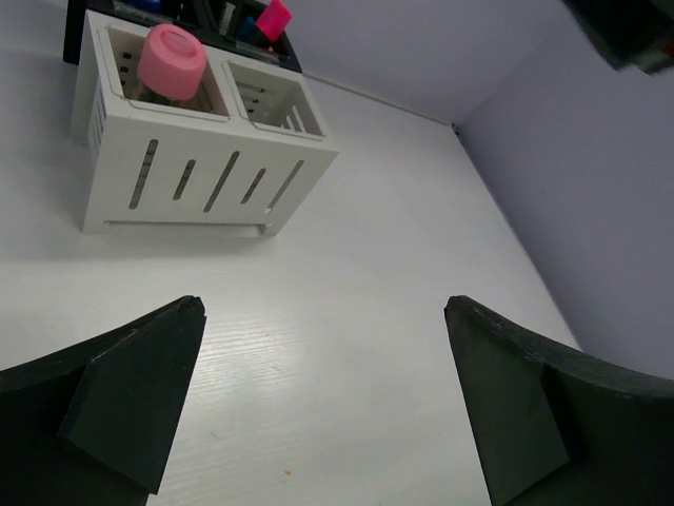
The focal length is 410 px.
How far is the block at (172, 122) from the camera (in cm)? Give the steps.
Physical size ~ 22.3 cm
Edge pixels: (72, 122), (324, 122)
Size in the image = 324 - 72 = 252 px
Depth = focal length * physical size / size in the image = 410 * 22.3 / 252 = 36.3 cm
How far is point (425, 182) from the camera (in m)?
0.709
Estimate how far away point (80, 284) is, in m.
0.313
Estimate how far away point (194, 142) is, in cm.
29.5
